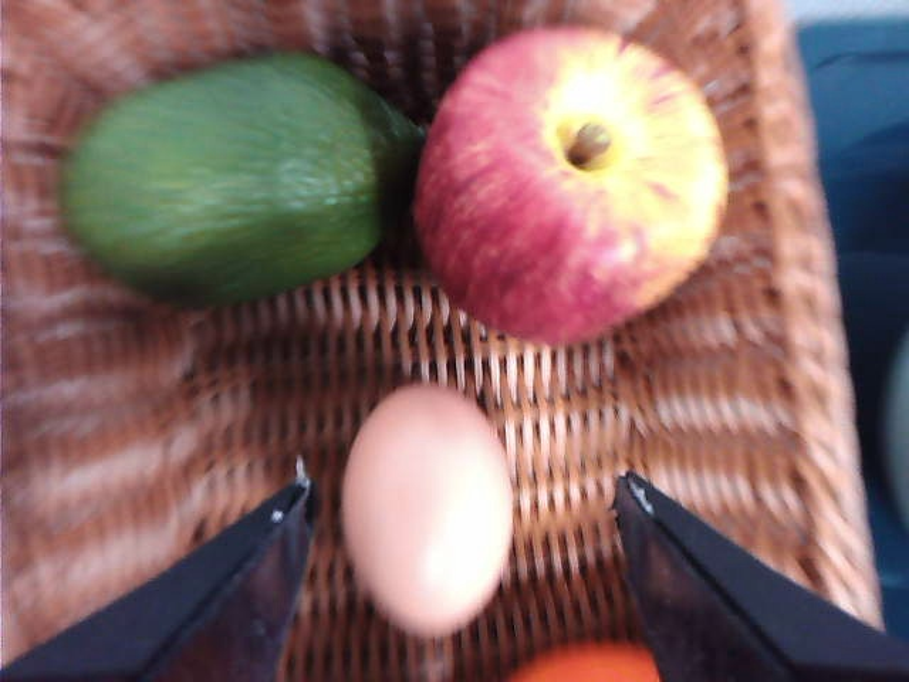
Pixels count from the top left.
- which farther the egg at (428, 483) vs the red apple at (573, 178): the egg
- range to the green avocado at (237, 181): 5 in
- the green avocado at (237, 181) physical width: 2 in
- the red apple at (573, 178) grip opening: 3 in
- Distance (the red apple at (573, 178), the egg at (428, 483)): 3 in
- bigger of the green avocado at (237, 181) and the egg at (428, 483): the green avocado
